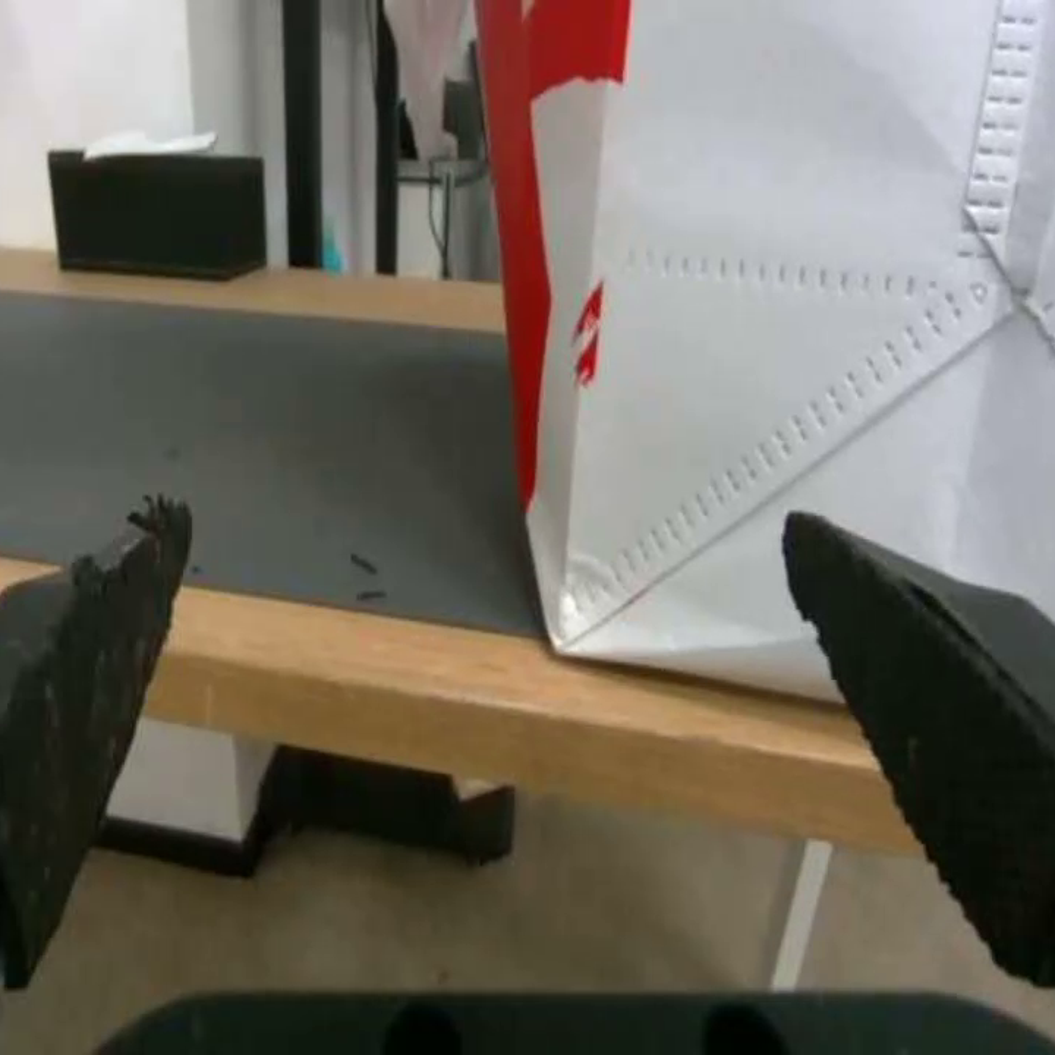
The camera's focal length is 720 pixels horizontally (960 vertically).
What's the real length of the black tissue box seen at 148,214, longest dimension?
230 mm
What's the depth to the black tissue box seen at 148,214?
777 mm
